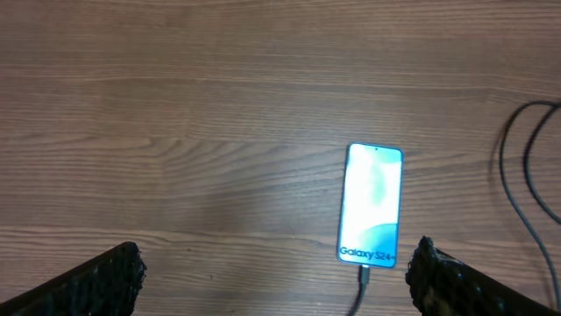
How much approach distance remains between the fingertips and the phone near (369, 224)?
That'd be 22.6 centimeters.
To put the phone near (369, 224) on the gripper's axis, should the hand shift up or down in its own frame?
It's down.
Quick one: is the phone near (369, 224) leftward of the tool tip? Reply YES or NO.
NO
